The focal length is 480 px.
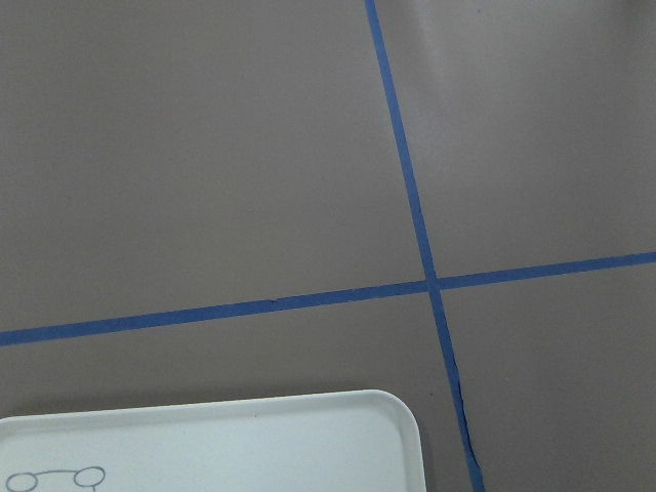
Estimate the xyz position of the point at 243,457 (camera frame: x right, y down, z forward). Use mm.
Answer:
(-60, 147, 335)

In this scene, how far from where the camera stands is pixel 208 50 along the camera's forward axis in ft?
1.407

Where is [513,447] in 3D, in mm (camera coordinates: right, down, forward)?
(143, 154, 369)

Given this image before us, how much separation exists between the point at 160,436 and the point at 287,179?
218 mm

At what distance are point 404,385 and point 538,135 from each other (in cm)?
27.7

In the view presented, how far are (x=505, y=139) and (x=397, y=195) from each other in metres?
0.129

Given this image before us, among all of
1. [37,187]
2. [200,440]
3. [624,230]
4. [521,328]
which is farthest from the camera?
[624,230]

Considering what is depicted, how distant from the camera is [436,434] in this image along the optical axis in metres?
0.363

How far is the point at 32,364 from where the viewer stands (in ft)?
1.083

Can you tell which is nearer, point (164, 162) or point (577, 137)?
point (164, 162)

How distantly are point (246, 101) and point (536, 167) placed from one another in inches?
10.89

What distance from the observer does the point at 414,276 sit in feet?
1.306

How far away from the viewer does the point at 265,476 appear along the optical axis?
1.094 ft

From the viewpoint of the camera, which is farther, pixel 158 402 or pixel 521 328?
pixel 521 328

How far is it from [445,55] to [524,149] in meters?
0.121

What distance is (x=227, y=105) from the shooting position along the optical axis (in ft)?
1.364

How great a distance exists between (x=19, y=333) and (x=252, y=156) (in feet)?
0.715

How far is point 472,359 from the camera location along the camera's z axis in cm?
38.5

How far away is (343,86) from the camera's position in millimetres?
442

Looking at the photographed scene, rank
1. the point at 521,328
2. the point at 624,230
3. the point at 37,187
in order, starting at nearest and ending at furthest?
the point at 37,187 → the point at 521,328 → the point at 624,230

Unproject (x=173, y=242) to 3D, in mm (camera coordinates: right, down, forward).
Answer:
(-121, -5, 372)

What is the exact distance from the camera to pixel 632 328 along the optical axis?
0.418m

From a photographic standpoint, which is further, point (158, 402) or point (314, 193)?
point (314, 193)
